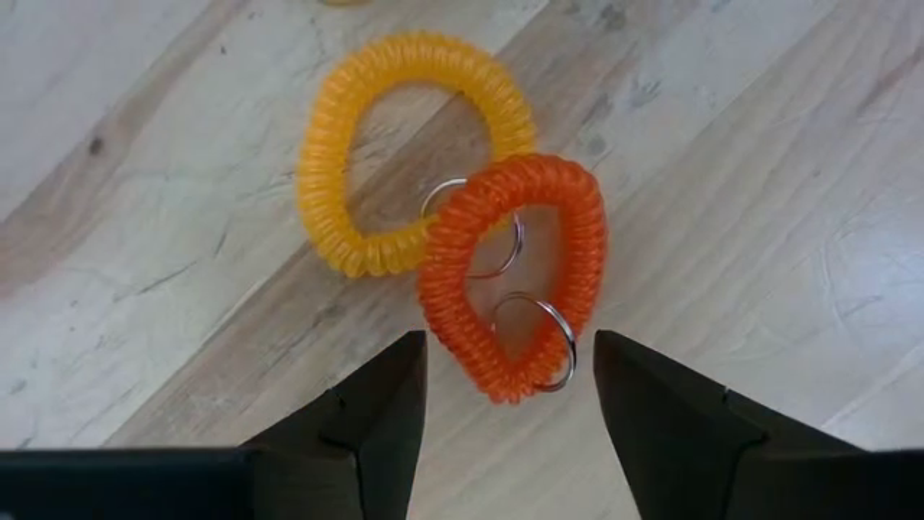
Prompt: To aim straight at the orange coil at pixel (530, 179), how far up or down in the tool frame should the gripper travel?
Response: up: 0.039 m

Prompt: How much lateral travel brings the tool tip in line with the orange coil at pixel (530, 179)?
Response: right: 0.003 m

